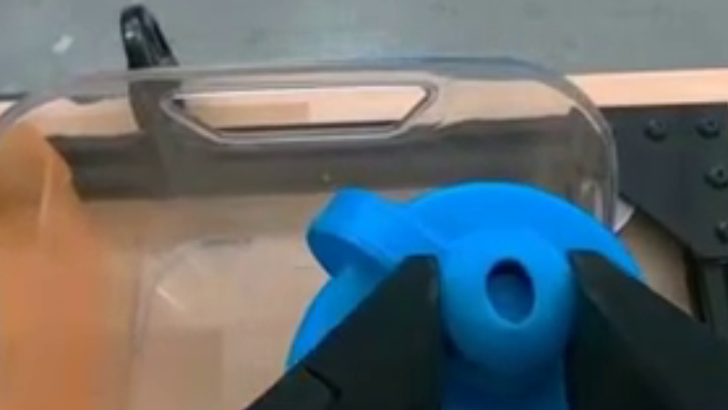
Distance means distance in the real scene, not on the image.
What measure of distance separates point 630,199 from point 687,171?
2.4 centimetres

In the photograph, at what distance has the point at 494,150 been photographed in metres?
0.261

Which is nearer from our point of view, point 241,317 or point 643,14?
point 241,317

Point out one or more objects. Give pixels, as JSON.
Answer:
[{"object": "clear bin", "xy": [27, 218]}]

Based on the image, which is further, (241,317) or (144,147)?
(241,317)

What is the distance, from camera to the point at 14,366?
0.251m

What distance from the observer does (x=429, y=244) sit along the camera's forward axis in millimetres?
120

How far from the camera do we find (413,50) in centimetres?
134.1

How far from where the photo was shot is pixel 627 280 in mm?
95

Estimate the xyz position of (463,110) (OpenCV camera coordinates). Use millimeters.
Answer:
(29, -27, 243)

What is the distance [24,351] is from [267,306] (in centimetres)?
8.5

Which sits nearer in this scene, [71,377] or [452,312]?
[452,312]

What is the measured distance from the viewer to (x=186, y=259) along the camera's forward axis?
32.3 cm

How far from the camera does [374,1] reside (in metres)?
1.377

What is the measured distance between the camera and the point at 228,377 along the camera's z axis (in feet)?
1.005

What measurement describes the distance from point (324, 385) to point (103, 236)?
25.4 centimetres

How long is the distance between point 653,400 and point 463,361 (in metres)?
0.035

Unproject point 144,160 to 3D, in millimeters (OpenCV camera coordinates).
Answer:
(-73, -15, 295)
